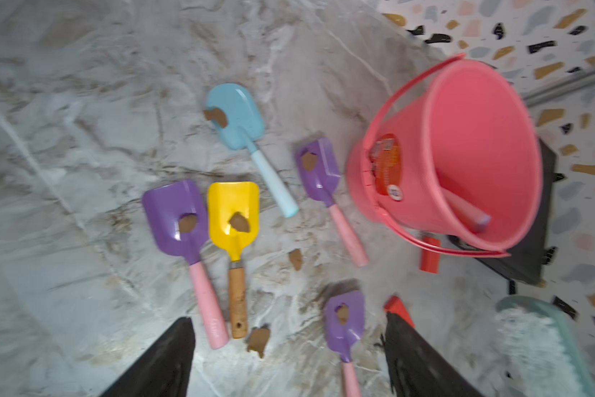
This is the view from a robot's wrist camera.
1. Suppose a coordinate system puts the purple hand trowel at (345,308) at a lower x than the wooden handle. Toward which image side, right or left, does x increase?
left
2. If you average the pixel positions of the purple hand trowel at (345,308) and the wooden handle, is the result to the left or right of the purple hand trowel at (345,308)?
left
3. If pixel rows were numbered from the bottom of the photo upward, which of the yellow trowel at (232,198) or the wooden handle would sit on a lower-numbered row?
the wooden handle
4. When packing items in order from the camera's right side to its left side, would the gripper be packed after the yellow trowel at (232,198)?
no
